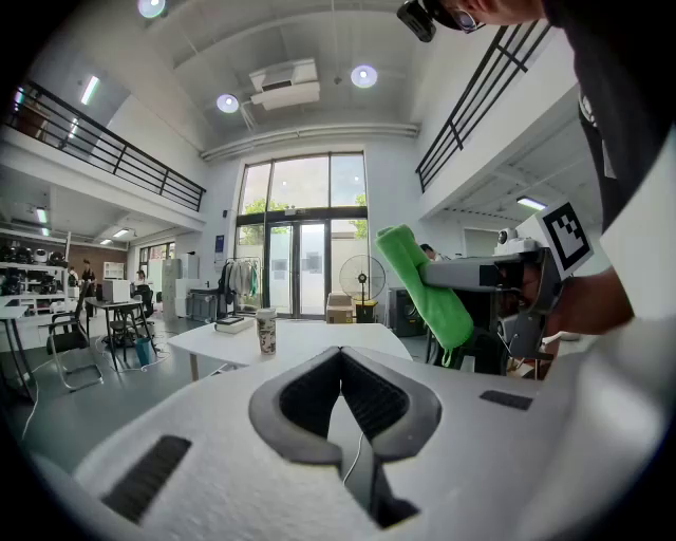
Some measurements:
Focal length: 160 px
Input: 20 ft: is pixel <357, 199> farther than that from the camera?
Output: No
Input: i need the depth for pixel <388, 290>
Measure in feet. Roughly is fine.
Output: Around 10 ft
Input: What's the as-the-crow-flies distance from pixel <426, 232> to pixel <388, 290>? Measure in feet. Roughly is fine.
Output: Around 6 ft
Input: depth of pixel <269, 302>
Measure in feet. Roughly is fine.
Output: Around 13 ft
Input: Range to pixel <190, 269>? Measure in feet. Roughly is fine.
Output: Around 11 ft
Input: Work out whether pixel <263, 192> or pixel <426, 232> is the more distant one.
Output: Pixel <263, 192>
